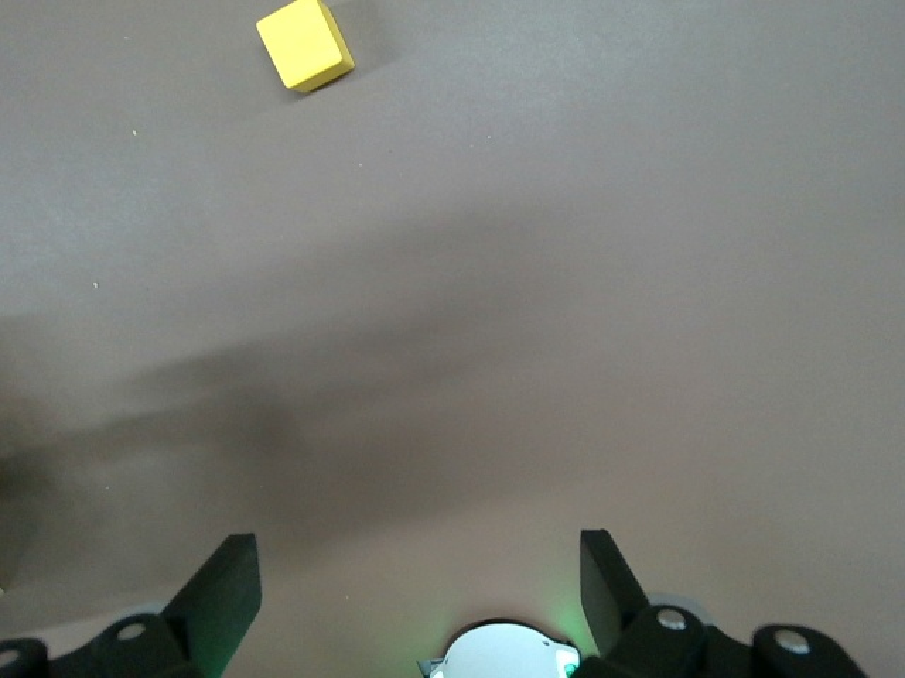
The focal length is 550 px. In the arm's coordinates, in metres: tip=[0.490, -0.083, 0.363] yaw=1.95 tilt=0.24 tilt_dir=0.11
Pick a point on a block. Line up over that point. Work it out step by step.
Block: at (303, 38)
Going straight down, the gripper lands at: (464, 272)
Offset right in the picture ≈ -0.117 m
Offset up in the picture ≈ 0.189 m
Picture right, in the arm's axes = (cos(yaw), sin(yaw)) = (cos(1.95), sin(1.95)) = (-0.370, 0.929)
Picture up, in the arm's axes = (-sin(yaw), cos(yaw)) = (-0.929, -0.370)
Move = offset right × picture right + offset up × picture up = -0.117 × (-0.370, 0.929) + 0.189 × (-0.929, -0.370) = (-0.132, -0.179) m
Target = tip + move = (0.490, -0.083) + (-0.132, -0.179) = (0.358, -0.262) m
Length of the move = √((-0.132)² + (-0.179)²) = 0.222 m
Lined up before moving (within 0.02 m)? 0.222 ≥ 0.02, so no
